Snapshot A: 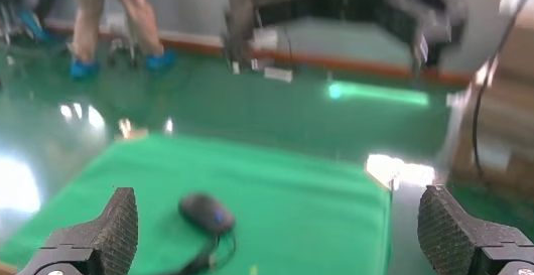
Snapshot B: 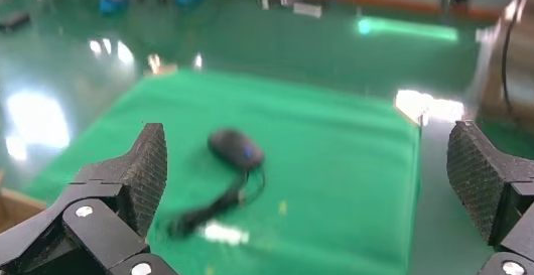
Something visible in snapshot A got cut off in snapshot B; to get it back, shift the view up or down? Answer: Up
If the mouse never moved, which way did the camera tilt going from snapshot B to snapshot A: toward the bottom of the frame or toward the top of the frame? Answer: Toward the top of the frame
